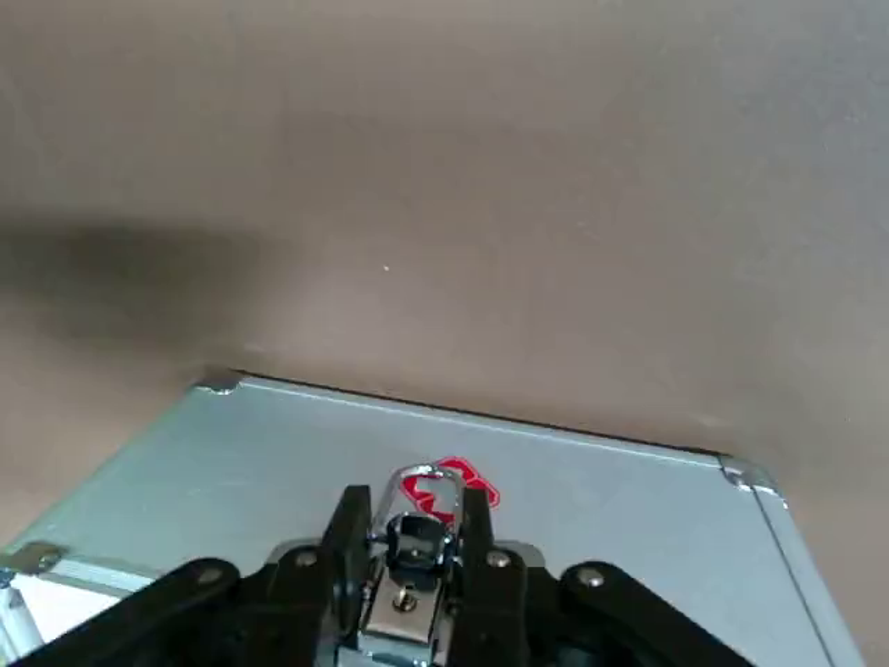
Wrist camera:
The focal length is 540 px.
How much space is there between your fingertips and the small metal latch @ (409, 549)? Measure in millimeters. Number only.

15

